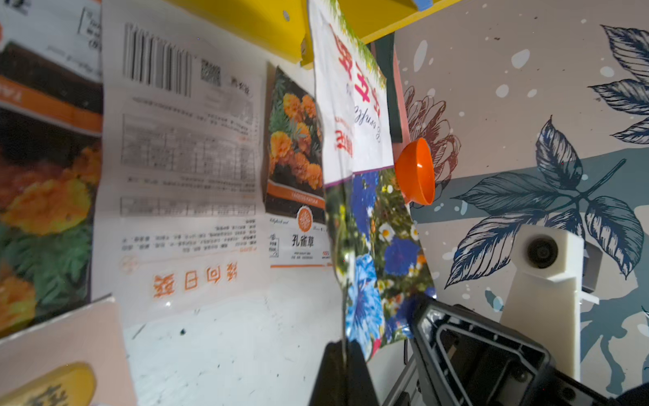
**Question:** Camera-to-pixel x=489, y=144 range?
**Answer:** Its depth is about 54.8 cm.

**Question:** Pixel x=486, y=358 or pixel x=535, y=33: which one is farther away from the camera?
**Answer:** Pixel x=535, y=33 is the farther one.

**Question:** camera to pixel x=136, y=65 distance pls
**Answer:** The depth is 16.5 cm.

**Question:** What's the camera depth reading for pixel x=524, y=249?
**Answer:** 18.7 cm, roughly.

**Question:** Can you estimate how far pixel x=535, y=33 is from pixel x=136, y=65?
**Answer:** roughly 65.1 cm

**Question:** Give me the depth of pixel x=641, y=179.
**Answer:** The depth is 41.8 cm.

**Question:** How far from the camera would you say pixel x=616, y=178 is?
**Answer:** Its depth is about 43.6 cm.

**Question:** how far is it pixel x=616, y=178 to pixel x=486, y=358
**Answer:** Straight line: 50.7 cm.

